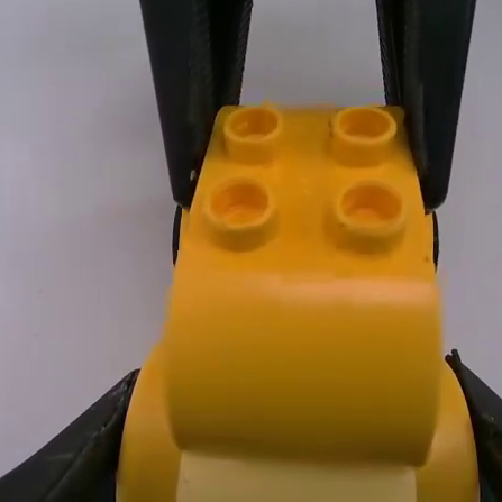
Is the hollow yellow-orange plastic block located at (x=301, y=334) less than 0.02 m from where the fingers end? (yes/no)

No

